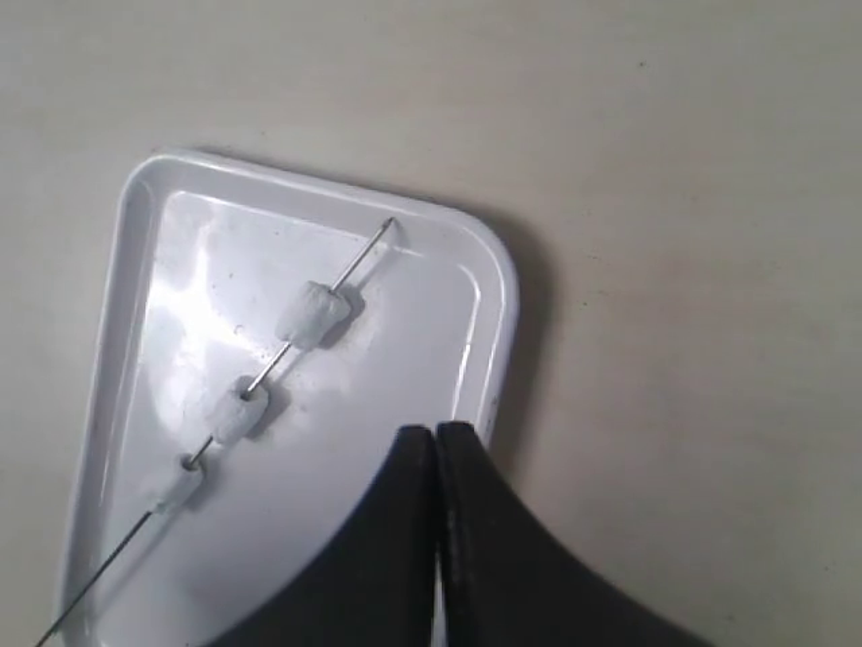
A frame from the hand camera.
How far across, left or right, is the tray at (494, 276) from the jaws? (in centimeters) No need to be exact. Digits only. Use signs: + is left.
-2
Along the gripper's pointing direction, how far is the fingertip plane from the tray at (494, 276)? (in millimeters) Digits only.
118
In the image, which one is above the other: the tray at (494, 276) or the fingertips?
the tray at (494, 276)
